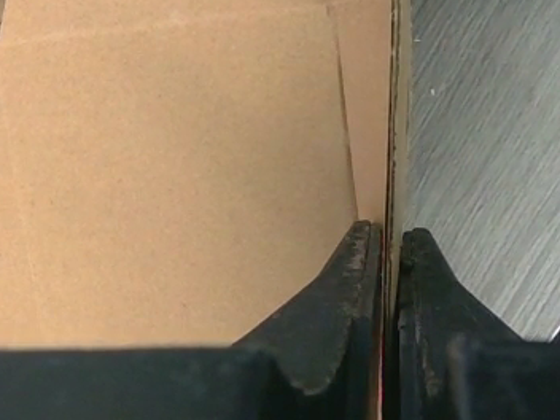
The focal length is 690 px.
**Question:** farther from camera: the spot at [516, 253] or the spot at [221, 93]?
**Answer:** The spot at [516, 253] is the more distant one.

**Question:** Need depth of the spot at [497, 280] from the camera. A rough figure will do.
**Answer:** 309 mm, roughly.

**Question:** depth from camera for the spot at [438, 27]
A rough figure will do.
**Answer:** It's roughly 289 mm from the lens.

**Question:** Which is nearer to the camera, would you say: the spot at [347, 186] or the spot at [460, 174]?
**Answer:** The spot at [347, 186], I think.

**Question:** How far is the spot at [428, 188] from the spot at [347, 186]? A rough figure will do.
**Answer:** About 159 mm apart.

